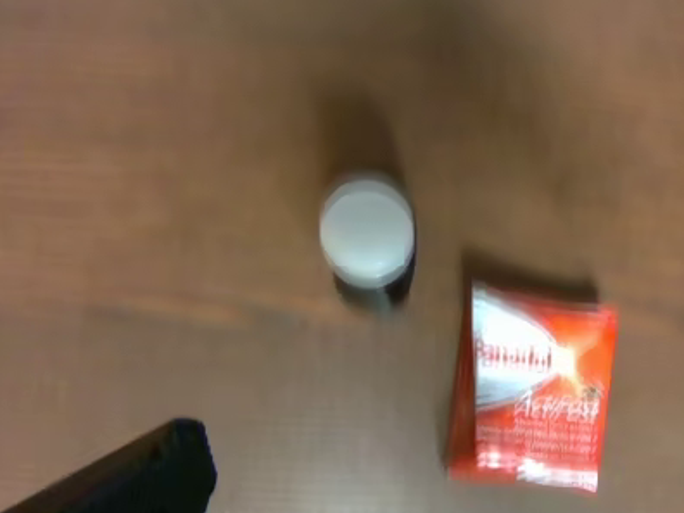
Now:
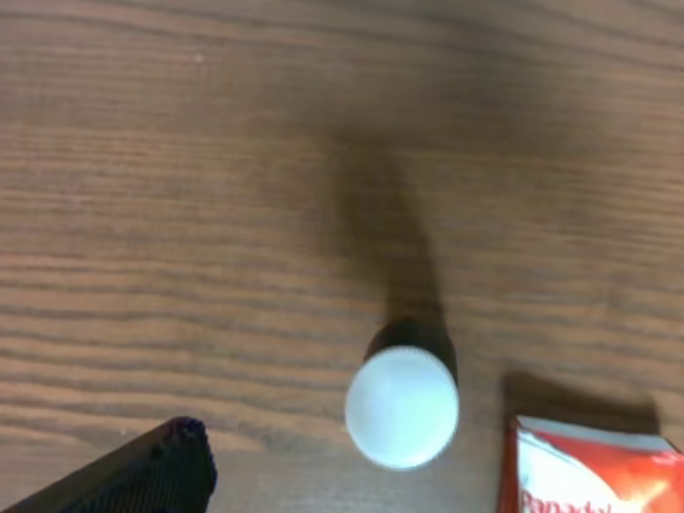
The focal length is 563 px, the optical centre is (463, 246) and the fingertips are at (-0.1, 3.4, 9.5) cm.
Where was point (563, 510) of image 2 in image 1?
[511, 353]
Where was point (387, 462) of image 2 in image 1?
[355, 271]
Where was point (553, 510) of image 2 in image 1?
[502, 353]
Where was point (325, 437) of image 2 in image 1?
[305, 312]
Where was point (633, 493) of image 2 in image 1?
[570, 340]
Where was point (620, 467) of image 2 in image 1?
[560, 319]
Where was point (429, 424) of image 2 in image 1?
[388, 240]
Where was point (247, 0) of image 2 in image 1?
out of view
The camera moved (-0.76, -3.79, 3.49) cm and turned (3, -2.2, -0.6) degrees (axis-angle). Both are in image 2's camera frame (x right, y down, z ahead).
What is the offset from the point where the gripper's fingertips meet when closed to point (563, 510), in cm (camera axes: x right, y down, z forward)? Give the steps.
In image 1: (511, 353)
Lens distortion: small
With the camera's turn undone = (511, 353) rotated by (-3, 2.2, 0.6) degrees = (532, 385)
Parallax in y = 385 - 510 = -125 px
Pixels from centre = 385 - 246 = 139 px
Depth = (focal length * move down - pixels from centre * move ahead) / parallax = (563 * (-3.79) - 139 * 3.49) / (-125) = (-2133.77 - 485.11) / (-125) = -2618.88 / (-125) = 21.0 cm
Right of the camera = (x - centre x) * depth / focal length = (563 - 463) * 21.0 / 563 = 3.7 cm
Down from the camera = (y - centre y) * depth / focal length = (510 - 246) * 21.0 / 563 = 9.8 cm
Offset = (right, down, depth) - fingertips = (3.7, 9.8, 21.0) - (-0.1, 3.4, 9.5) = (3.8, 6.4, 11.5) cm
Is that point where the fingertips would close? no
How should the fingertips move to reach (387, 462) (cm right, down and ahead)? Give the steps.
In image 1: (355, 271)
Lens distortion: small
With the camera's turn undone = (355, 271) rotated by (-3, 2.2, 0.6) degrees = (377, 299)
Parallax in y = 299 - 462 = -163 px
Pixels from centre = 299 - 246 = 53 px
Depth = (focal length * move down - pixels from centre * move ahead) / parallax = (563 * (-3.79) - 53 * 3.49) / (-163) = (-2133.77 - 184.97) / (-163) = -2318.74 / (-163) = 14.2 cm
Right of the camera = (x - centre x) * depth / focal length = (387 - 463) * 14.2 / 563 = -1.9 cm
Down from the camera = (y - centre y) * depth / focal length = (462 - 246) * 14.2 / 563 = 5.4 cm
Offset = (right, down, depth) - fingertips = (-1.9, 5.4, 14.2) - (-0.1, 3.4, 9.5) = (-1.8, 2.0, 4.7) cm
Is that point where the fingertips would close? no
